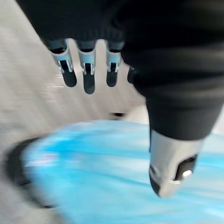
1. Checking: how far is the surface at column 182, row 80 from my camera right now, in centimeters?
The camera is 5.2 centimeters from the surface at column 182, row 80.
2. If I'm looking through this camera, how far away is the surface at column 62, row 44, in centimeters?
That's 10.8 centimeters.
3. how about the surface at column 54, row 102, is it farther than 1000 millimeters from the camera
no
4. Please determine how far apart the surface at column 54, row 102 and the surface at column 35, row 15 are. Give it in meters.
About 0.715 meters apart.
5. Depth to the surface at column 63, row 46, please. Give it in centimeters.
11.5 centimeters or so.
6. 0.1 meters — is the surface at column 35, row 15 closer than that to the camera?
yes
